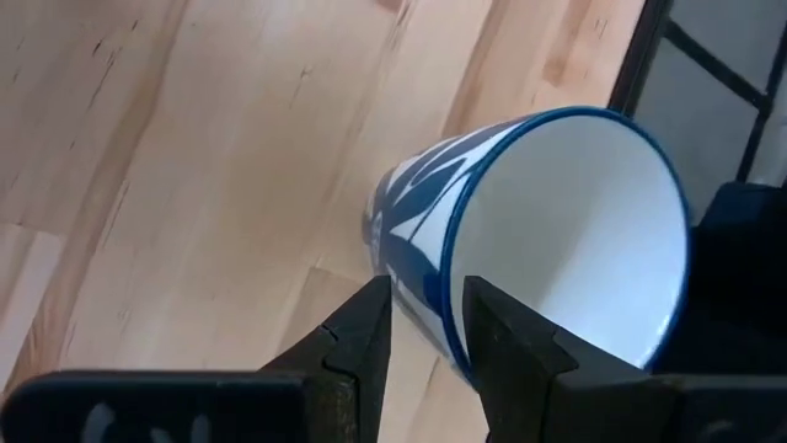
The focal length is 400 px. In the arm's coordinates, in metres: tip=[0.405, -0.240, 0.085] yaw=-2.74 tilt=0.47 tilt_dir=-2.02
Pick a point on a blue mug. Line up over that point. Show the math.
Blue mug: pixel (534, 204)
Spot straight below the gripper: (433, 294)
Error right in the picture ≈ 0.045 m
Error up in the picture ≈ 0.025 m
Picture right, in the arm's axes = (cos(yaw), sin(yaw)) = (cos(-2.74), sin(-2.74)) = (-0.920, -0.391)
Picture up, in the arm's axes = (-sin(yaw), cos(yaw)) = (0.391, -0.920)
Move = error right × picture right + error up × picture up = 0.045 × (-0.920, -0.391) + 0.025 × (0.391, -0.920) = (-0.032, -0.041) m
Target = tip + move = (0.405, -0.240) + (-0.032, -0.041) = (0.373, -0.281) m
Distance to move = √((-0.032)² + (-0.041)²) = 0.052 m
Lined up to begin with (within 0.02 m)? 0.052 ≥ 0.02, so no
